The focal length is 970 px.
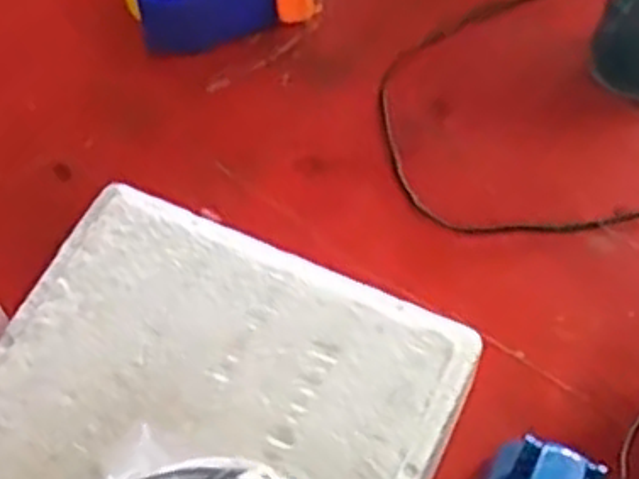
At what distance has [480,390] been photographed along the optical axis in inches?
25.59

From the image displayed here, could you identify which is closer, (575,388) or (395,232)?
(575,388)

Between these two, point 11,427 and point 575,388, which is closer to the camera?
point 11,427

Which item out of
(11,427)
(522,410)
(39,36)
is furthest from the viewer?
(39,36)

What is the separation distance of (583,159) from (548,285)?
105 mm

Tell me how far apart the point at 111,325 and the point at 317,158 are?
220 millimetres

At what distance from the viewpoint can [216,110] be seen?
764 mm

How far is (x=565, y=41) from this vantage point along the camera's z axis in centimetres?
79.1

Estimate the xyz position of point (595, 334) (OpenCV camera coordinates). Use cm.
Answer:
(19.1, 6.6, 67.5)

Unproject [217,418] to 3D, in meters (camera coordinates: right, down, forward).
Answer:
(-0.062, 0.109, 0.582)

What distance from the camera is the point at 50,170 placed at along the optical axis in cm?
72.1

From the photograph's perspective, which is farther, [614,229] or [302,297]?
[614,229]

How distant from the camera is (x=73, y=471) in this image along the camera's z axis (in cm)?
56.2

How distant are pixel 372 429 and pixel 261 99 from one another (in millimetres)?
302

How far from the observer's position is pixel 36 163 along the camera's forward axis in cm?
72.0

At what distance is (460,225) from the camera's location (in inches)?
28.59

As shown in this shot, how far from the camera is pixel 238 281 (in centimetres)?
62.5

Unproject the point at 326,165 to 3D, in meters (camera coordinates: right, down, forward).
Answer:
(0.005, -0.056, 0.744)

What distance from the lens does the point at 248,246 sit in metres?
0.64

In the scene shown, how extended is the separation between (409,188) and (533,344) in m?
0.15

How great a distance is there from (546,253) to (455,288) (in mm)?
70

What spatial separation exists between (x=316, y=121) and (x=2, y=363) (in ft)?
0.99

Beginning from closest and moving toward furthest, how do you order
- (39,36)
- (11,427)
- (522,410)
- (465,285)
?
(11,427) → (522,410) → (465,285) → (39,36)
